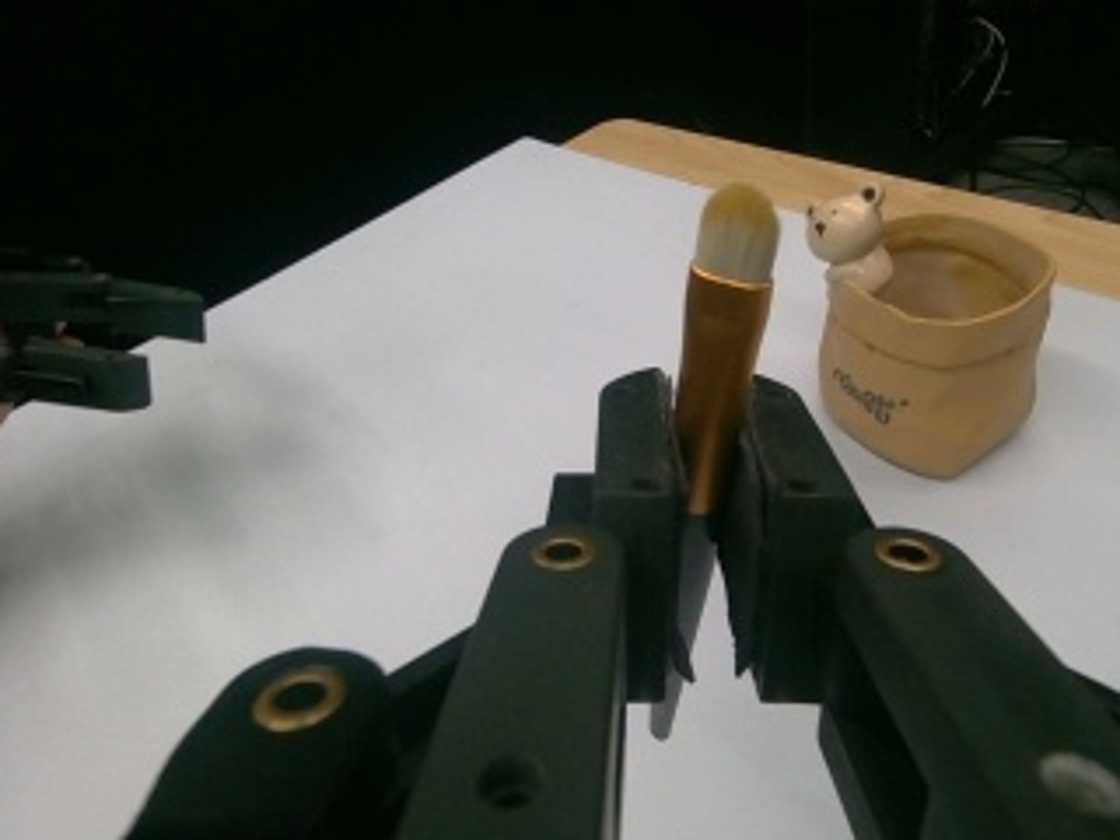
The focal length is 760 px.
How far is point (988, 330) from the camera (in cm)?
25.0
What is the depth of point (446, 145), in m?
1.244
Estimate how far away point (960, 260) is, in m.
0.305
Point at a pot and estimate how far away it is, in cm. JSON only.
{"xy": [939, 344], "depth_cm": 25.5}
